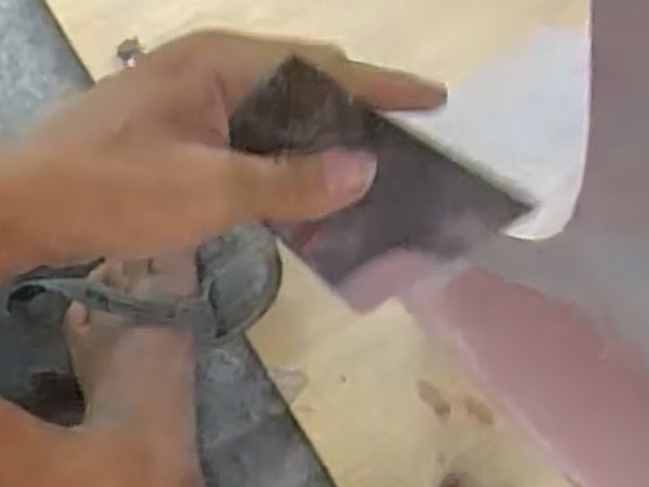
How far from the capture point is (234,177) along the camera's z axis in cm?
27.4

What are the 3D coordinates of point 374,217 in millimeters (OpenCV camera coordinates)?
(19, -10, 328)

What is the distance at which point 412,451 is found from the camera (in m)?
0.533

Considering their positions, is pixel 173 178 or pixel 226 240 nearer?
pixel 173 178

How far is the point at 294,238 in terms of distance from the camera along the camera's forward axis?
1.158 feet

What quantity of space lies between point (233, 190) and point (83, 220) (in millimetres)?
49

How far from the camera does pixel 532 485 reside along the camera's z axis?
0.514m

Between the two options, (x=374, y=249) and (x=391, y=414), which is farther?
(x=391, y=414)

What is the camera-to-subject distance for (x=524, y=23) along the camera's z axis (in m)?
0.667

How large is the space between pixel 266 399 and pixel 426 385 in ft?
0.374

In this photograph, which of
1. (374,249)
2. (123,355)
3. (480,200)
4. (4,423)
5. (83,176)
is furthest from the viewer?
(123,355)

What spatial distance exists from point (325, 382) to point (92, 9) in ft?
1.200

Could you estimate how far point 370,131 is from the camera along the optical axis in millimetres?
292

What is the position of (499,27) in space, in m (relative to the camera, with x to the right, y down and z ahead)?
(0.137, -0.169, 0.673)

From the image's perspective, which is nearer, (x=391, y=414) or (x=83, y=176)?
(x=83, y=176)

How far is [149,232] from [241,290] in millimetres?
270

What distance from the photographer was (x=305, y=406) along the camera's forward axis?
546mm

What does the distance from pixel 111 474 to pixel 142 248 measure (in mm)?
237

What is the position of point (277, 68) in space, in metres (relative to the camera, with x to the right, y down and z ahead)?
(-0.016, -0.058, 0.285)

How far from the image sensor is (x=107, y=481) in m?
0.472

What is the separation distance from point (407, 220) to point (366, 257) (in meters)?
0.031

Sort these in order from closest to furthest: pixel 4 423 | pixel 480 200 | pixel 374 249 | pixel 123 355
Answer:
pixel 480 200 → pixel 374 249 → pixel 4 423 → pixel 123 355

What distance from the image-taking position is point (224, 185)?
0.273 m
